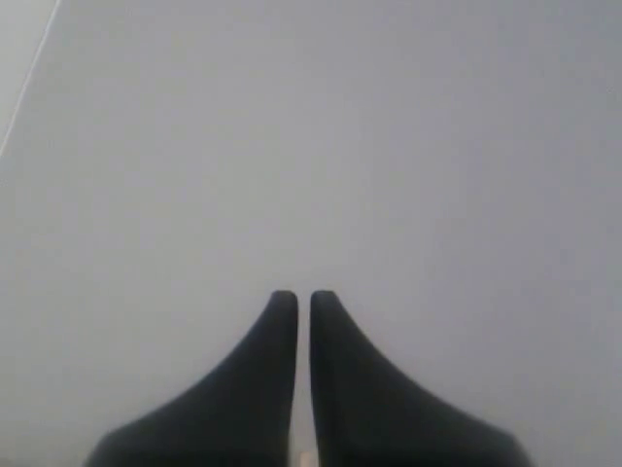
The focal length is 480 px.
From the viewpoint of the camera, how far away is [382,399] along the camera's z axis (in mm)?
67

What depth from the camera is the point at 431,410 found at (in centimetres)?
6.5

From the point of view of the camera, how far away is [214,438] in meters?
0.06

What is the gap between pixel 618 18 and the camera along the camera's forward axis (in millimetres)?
434

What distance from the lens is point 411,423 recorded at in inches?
2.32

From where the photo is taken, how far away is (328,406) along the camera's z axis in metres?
0.07

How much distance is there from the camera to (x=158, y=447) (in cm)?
5.4

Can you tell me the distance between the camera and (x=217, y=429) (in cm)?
6.0
